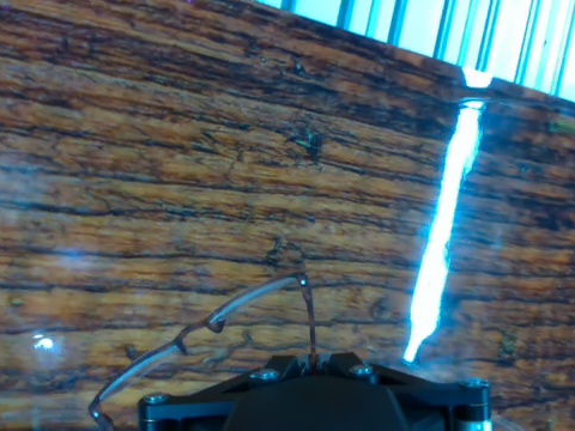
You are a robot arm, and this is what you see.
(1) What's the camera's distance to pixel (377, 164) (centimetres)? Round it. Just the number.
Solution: 38
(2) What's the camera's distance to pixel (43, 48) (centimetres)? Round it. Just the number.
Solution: 29
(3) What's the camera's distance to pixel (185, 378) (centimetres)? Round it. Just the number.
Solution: 34
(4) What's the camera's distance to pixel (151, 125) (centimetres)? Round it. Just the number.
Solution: 32
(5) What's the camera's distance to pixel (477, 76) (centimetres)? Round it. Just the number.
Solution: 40
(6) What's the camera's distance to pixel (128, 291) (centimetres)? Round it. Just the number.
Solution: 32
